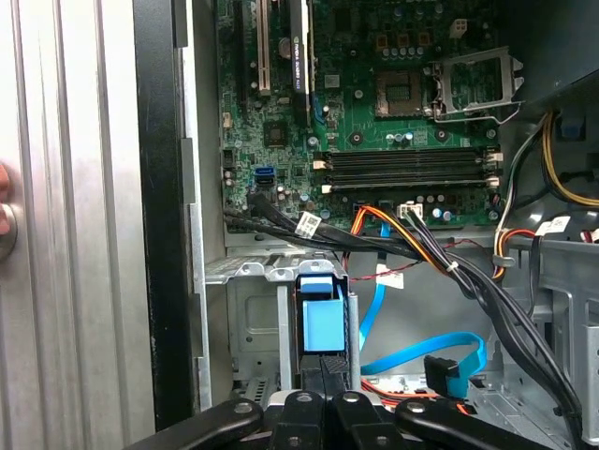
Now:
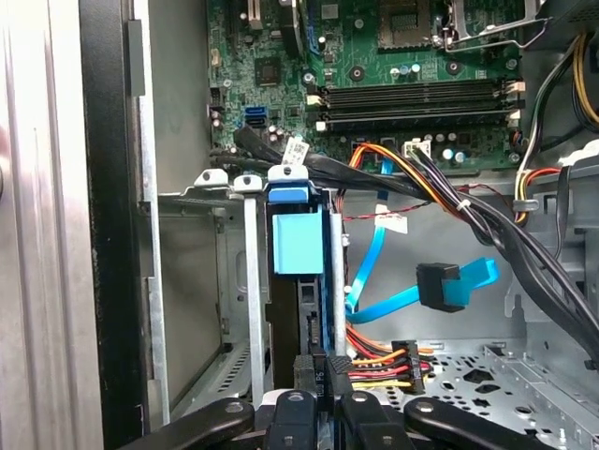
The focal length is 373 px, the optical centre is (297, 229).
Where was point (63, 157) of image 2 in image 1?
[77, 206]
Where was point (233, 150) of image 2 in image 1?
[244, 207]
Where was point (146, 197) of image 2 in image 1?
[196, 289]
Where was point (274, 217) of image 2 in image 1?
[304, 303]
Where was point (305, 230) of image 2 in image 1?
[330, 314]
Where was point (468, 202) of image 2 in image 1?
[456, 263]
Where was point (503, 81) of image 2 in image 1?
[484, 150]
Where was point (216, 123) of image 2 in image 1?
[229, 182]
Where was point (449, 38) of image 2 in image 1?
[438, 110]
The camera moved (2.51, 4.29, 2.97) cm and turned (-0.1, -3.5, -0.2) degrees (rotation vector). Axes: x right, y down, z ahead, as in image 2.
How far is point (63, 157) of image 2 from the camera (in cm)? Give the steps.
Match in image 1: (77, 206)
Lens distortion: small
Corrected for the turn = (77, 206) rotated by (0.1, 3.5, 0.2) degrees = (107, 205)
Disparity in y = 205 - 157 = 48 px
Pixels from centre = 205 - 229 = -24 px
Depth = (focal length * move down - pixels from centre * move ahead) / disparity = (373 * 4.29 - (-24) * 2.97) / 48 = (1600.17 - (-71.28)) / 48 = 1671.45 / 48 = 34.8 cm
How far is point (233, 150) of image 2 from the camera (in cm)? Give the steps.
Match in image 1: (244, 207)
Lens distortion: small
Corrected for the turn = (244, 207) rotated by (0.1, 3.5, 0.2) degrees = (267, 206)
Disparity in y = 206 - 150 = 56 px
Pixels from centre = 206 - 229 = -23 px
Depth = (focal length * move down - pixels from centre * move ahead) / disparity = (373 * 4.29 - (-23) * 2.97) / 56 = (1600.17 - (-68.31)) / 56 = 1668.48 / 56 = 29.8 cm
